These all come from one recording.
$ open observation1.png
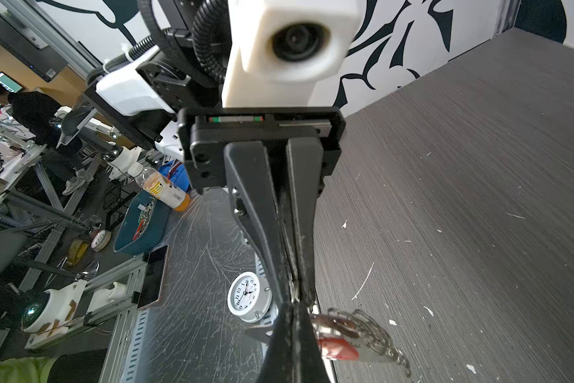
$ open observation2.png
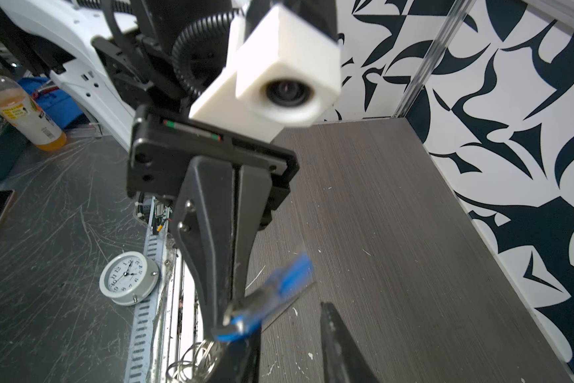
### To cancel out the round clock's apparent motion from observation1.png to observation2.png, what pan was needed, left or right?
left

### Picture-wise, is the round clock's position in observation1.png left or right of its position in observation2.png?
right

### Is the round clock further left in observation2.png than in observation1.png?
yes

